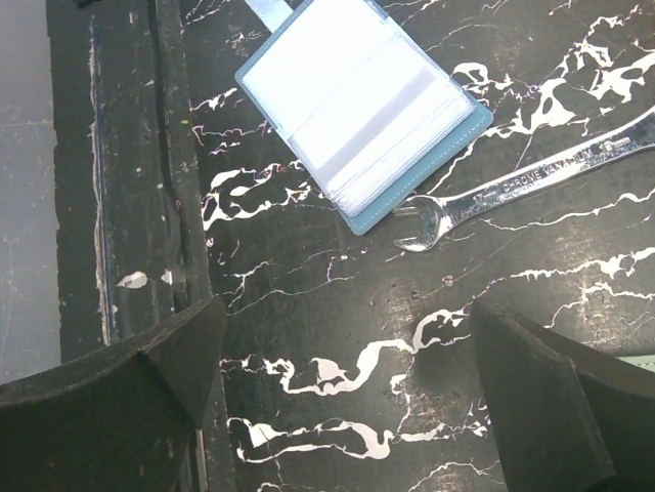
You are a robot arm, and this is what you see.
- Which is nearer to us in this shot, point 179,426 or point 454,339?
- Point 179,426.
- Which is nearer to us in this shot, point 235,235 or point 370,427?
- Point 370,427.
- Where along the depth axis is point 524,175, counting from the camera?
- 23.4 cm.
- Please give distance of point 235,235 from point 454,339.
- 16.5 cm.
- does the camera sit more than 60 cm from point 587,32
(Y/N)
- N.
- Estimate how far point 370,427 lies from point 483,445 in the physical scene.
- 6.2 cm.
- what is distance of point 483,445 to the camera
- 22.5 cm.
